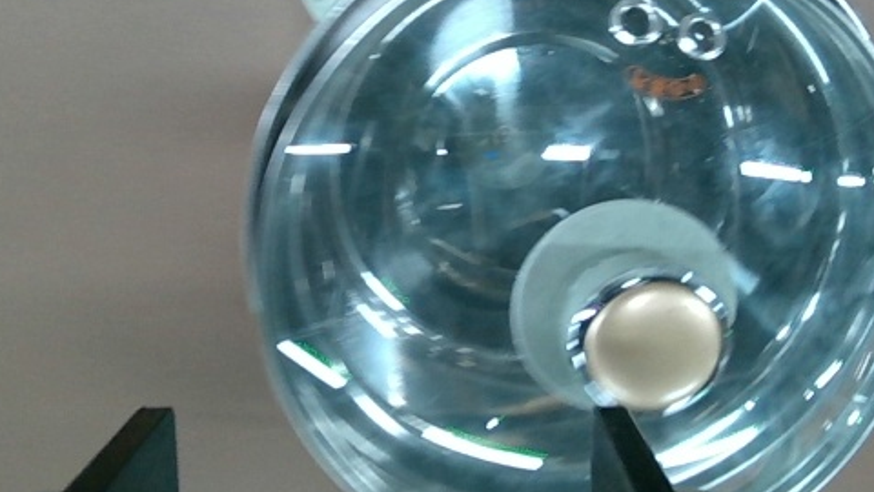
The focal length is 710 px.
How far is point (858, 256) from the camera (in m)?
0.26
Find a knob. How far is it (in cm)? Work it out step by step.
Location: (658, 339)
Edge pixels: (601, 390), (705, 301)
Apparent span = √((705 - 601)² + (390 - 301)²) = 137 px
True span ≈ 3.7 cm
Depth = focal length × true span / apparent span = 710 × 3.7 / 137 = 19.2 cm
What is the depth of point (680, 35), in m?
0.26
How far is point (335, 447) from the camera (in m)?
0.27
